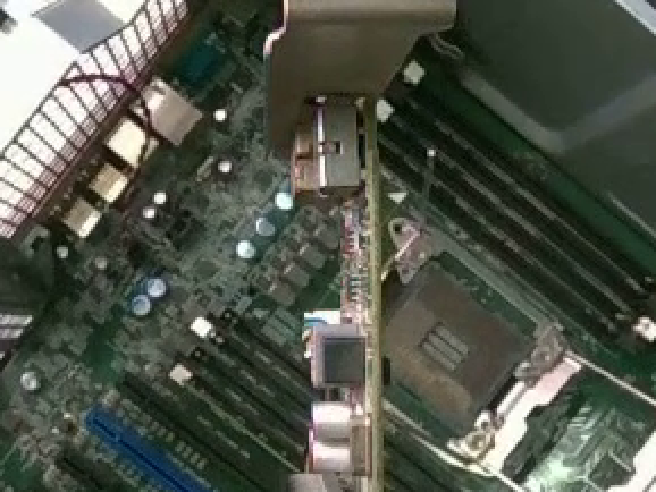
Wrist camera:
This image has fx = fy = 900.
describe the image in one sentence A circuit board seen edge-on is held over a green computer motherboard with a CPU socket, long black slots and a blue slot.
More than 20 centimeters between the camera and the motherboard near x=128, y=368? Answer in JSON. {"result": true}
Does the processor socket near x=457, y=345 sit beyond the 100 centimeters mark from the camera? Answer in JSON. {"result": false}
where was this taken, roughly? Above an open computer's motherboard
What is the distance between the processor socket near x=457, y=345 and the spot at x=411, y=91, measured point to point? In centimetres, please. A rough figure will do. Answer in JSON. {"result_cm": 11}
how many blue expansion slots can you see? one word One
